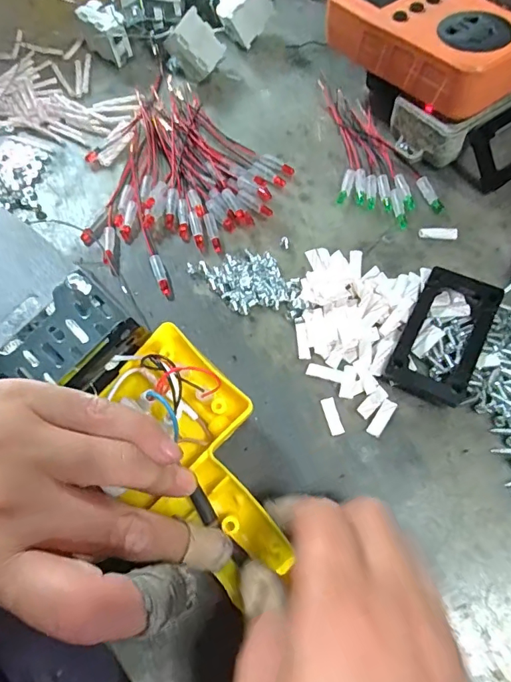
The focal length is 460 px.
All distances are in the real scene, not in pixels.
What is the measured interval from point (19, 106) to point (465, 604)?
428 millimetres

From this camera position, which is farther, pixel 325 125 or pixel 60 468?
pixel 325 125

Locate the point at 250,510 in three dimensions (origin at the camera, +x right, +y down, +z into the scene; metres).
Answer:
(-0.002, 0.079, 0.212)

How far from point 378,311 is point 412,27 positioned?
17.0cm

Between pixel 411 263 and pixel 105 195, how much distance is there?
0.681 feet

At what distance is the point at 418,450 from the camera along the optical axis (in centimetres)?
23.3

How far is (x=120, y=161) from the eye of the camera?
0.330m

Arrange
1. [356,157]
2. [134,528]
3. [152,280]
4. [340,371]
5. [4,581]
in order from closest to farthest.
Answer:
[4,581] < [134,528] < [340,371] < [152,280] < [356,157]

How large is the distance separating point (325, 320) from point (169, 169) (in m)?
0.156

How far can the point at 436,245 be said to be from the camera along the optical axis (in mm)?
283

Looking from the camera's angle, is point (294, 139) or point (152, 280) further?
point (294, 139)

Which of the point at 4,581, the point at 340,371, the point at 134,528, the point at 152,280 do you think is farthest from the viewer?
the point at 152,280

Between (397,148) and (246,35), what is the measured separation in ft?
0.513

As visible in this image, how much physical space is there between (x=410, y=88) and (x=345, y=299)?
140mm

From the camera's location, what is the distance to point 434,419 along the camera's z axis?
239 millimetres

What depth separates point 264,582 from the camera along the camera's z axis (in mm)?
180

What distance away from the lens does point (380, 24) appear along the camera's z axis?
280mm

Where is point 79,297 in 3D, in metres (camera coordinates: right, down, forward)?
(-0.084, -0.021, 0.222)

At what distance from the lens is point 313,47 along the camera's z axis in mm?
368

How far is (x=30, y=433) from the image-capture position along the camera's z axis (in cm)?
16.3

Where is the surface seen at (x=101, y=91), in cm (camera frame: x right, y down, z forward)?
(-11.9, -19.2, 36.0)

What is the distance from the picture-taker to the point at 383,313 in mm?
255
